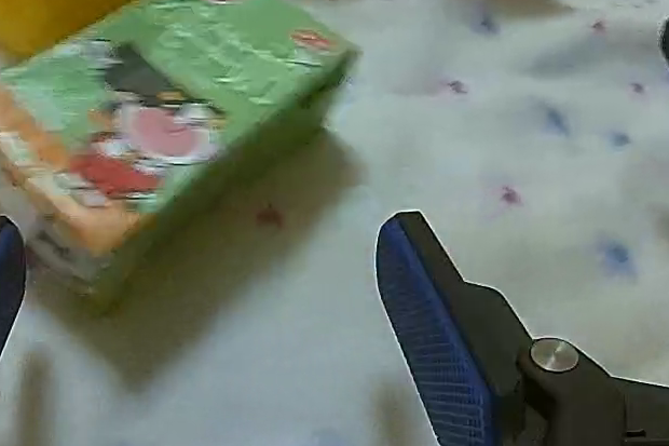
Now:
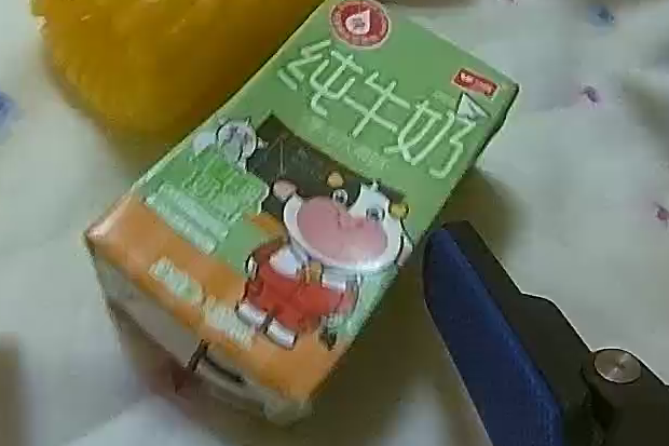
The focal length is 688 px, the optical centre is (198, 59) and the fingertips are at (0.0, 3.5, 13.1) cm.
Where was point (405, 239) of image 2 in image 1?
[216, 144]
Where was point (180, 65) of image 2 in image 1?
out of view
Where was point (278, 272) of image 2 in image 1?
[102, 154]
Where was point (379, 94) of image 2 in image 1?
[223, 38]
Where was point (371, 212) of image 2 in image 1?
[192, 121]
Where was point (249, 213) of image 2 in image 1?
[88, 109]
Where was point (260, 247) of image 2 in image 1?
[92, 135]
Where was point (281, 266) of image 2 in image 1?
[105, 150]
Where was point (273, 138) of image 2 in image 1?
[123, 58]
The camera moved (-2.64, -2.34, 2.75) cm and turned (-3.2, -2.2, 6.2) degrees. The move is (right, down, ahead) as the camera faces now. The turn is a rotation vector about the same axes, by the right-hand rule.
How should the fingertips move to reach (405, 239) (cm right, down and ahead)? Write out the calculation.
Match in image 1: (216, 144)
Lens distortion: large, but it has little effect on this depth
With the camera's turn undone = (216, 144) rotated by (3.2, 2.2, -6.2) degrees = (249, 102)
Disparity in x = 249 - 405 = -156 px
Pixels from centre = 249 - 198 = 51 px
Depth = (focal length · move right - pixels from centre · move ahead) / disparity = (688 · (-2.64) - 51 · 2.75) / (-156) = (-1816.32 - 140.25) / (-156) = -1956.57 / (-156) = 12.5 cm
Right of the camera ≈ 4.0 cm
Down from the camera ≈ 3.5 cm
From the fingertips = (right, down, depth) - fingertips = (4.0, 3.5, 12.5) - (0.0, 3.5, 13.1) = (4.0, 0.0, -0.6) cm
If I closed now, would that point be between the fingertips? maybe
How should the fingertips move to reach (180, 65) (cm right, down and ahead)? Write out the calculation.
Match in image 1: out of view, so can't triangulate
Estimated depth ≈ 14.8 cm
Right of the camera = (x - centre x) · depth / focal length = (180 - 198) · 14.8 / 688 = -0.4 cm
Down from the camera = (y - centre y) · depth / focal length = (65 - 59) · 14.8 / 688 = 0.1 cm
From the fingertips = (right, down, depth) - fingertips = (-0.4, 0.1, 14.8) - (0.0, 3.5, 13.1) = (-0.4, -3.4, 1.7) cm
If I closed now, would that point be between the fingertips? no
